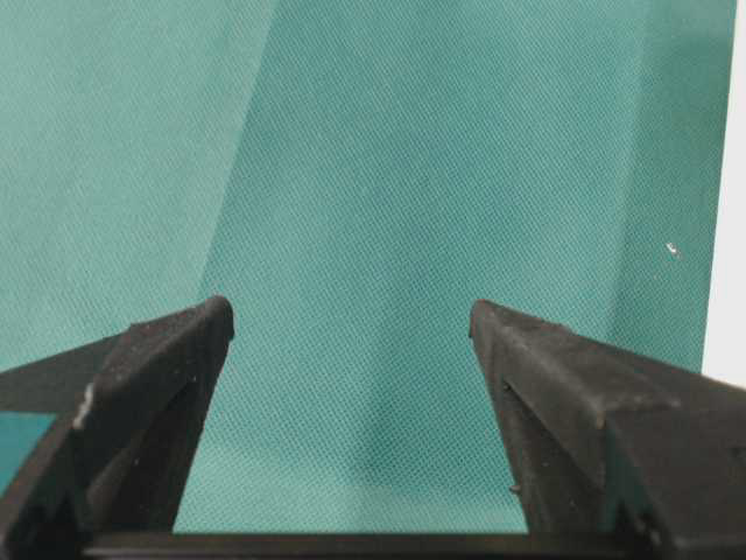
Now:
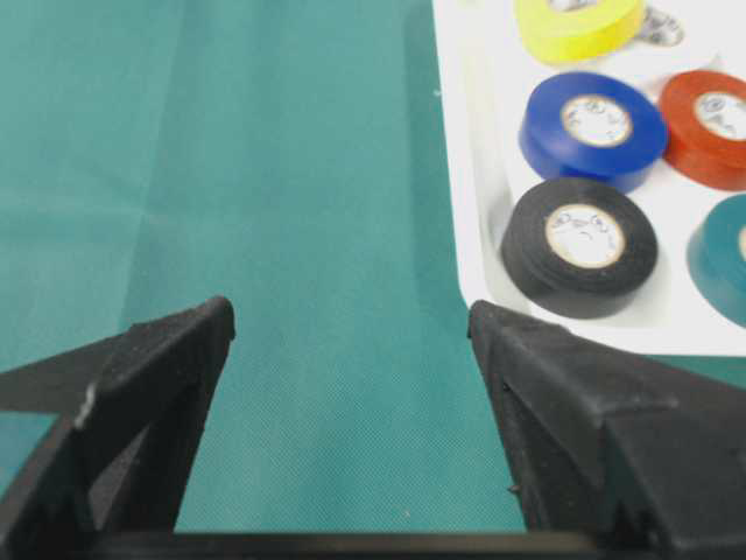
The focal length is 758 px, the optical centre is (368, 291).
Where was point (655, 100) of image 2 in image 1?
out of view
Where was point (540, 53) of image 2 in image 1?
out of view
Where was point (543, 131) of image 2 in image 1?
out of view
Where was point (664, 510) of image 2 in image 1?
on the gripper
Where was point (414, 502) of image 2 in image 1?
out of view
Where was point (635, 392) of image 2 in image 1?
on the gripper
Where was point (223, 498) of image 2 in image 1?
out of view
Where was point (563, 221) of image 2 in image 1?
out of view
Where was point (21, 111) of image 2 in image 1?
out of view
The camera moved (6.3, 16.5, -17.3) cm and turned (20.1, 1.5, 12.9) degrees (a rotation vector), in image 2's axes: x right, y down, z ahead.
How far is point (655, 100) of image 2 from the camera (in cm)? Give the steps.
In image 1: out of view, so can't triangulate
Depth: about 42.1 cm
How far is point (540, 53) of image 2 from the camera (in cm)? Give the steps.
In image 1: out of view, so can't triangulate
Depth: about 43.8 cm
